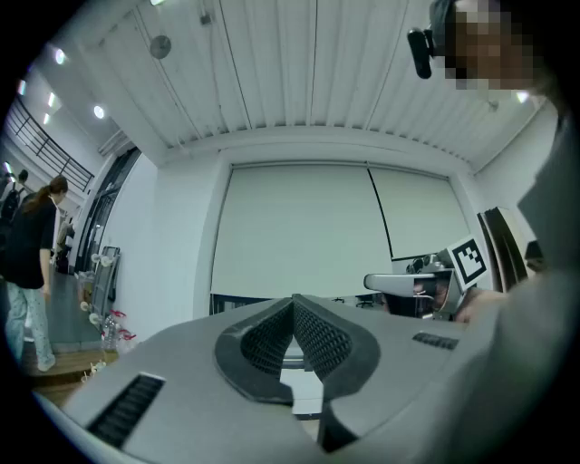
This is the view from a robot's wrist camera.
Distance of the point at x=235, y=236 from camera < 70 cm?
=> no
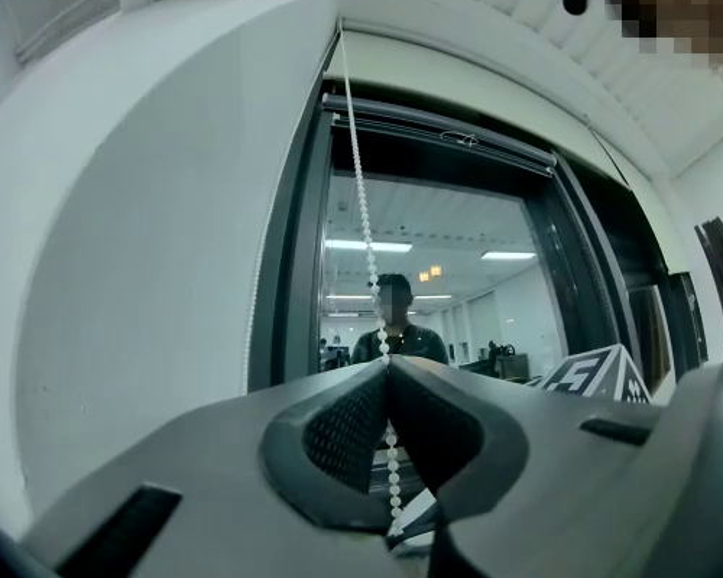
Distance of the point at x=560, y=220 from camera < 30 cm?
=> no
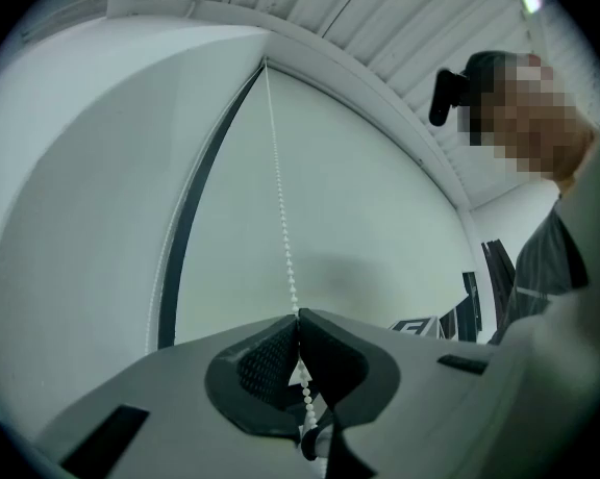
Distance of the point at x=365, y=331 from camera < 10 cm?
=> yes
